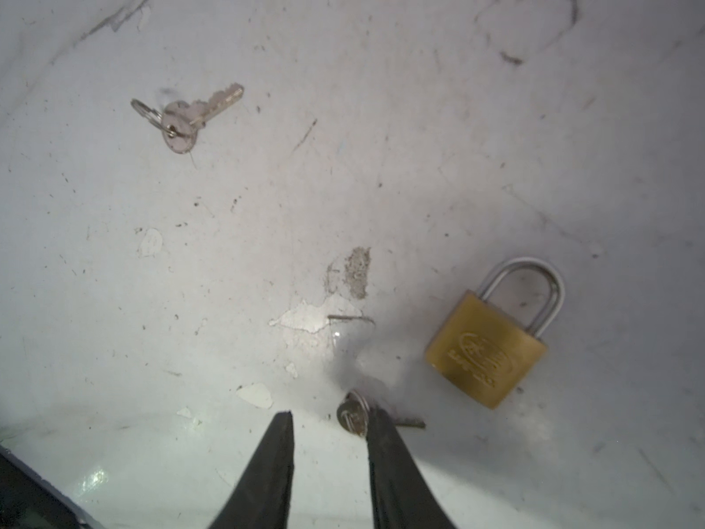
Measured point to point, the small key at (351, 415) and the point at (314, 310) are 1.5 in apart.
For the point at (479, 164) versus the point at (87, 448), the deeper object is the point at (87, 448).
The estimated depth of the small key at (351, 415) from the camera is 4.5 in.
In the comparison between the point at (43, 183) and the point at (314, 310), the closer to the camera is the point at (314, 310).
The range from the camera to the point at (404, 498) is 2.5 in.
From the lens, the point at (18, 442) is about 7.6 in away.
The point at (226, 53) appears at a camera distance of 4.4 in.
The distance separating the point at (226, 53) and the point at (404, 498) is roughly 5.8 in.
